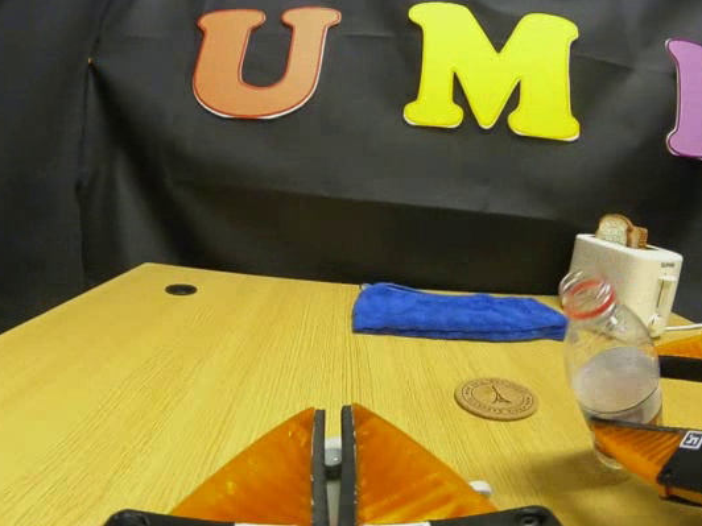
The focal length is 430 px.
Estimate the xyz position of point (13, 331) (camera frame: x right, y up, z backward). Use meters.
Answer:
(-0.408, -0.103, -0.386)

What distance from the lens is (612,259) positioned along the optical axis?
563 millimetres

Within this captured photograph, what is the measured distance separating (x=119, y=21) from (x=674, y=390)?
1270 mm

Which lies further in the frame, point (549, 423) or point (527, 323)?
point (527, 323)

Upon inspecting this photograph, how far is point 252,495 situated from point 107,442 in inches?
10.07

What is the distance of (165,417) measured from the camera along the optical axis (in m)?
0.317

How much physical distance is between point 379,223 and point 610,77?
59.6 cm

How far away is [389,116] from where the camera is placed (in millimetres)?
728

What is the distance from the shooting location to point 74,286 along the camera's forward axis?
0.784 metres

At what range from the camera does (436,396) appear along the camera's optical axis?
406 millimetres

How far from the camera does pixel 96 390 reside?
330 millimetres

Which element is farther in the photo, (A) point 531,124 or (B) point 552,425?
(A) point 531,124

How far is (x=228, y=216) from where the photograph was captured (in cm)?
77.9

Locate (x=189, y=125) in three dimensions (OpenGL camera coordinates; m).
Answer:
(-0.323, 0.309, -0.757)

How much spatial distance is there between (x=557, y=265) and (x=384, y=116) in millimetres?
456

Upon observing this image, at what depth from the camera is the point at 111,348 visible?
415 mm

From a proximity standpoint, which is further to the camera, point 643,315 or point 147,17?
point 147,17

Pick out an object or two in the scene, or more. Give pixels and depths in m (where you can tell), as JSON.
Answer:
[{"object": "water bottle", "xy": [612, 364]}, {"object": "wooden counter", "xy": [131, 390], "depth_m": 0.344}, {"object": "white toaster", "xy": [627, 277], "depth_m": 0.526}, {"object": "folded blue cloth", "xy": [457, 310], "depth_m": 0.597}, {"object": "round coaster", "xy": [496, 397], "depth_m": 0.397}]
